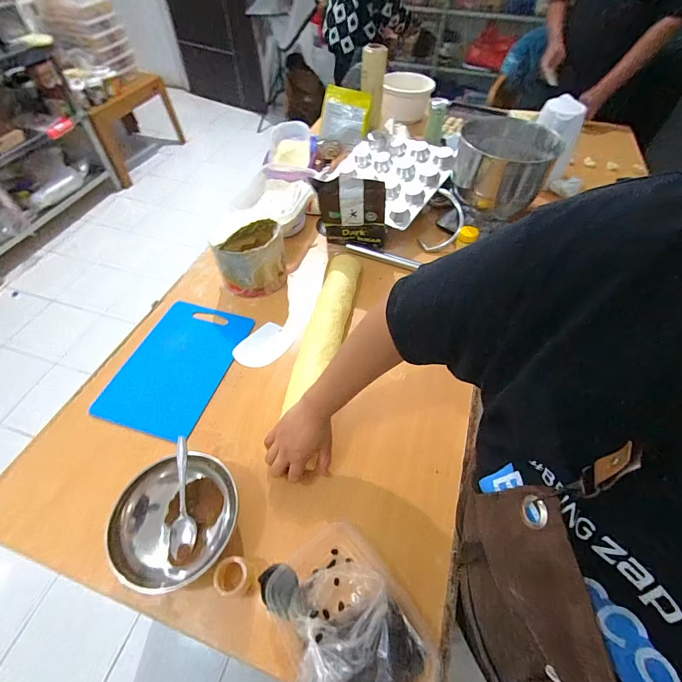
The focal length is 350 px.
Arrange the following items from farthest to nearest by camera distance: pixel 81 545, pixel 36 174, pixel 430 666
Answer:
pixel 36 174, pixel 81 545, pixel 430 666

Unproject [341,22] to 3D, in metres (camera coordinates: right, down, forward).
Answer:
(0.004, -1.473, 1.618)

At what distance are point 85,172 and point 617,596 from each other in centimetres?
258.5

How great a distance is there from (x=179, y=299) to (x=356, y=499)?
0.571m

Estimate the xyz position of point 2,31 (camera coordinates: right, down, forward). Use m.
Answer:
(-1.402, -1.283, 1.449)

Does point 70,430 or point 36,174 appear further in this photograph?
point 36,174

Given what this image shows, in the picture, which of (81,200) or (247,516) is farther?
(81,200)

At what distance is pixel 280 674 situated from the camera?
1.410ft

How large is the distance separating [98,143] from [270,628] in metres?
2.430

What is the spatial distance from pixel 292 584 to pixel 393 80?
1526mm

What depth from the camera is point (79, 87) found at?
180.9 cm

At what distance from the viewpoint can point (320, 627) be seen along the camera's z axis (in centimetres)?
42.0

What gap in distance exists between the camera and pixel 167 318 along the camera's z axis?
770mm

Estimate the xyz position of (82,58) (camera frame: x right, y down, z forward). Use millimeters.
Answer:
(-1377, -1505, 1864)

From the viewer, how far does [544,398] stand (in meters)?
0.343

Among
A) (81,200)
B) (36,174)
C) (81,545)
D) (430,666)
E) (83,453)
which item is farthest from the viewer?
(81,200)

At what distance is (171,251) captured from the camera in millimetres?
1923

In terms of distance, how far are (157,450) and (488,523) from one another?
547 millimetres

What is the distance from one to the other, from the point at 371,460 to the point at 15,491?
21.93 inches

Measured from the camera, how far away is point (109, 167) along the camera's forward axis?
2041mm

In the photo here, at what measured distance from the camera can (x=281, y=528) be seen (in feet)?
1.740

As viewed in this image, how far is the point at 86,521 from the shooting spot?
518mm

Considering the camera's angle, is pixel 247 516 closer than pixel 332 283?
Yes
